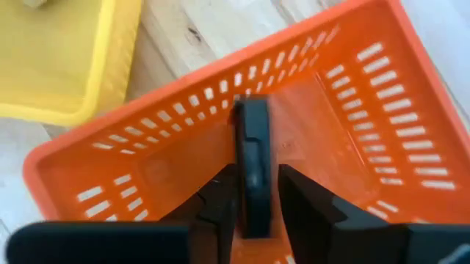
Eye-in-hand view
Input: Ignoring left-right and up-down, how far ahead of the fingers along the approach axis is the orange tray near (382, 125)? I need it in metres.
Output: 0.023
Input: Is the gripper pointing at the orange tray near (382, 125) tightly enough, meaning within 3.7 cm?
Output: no
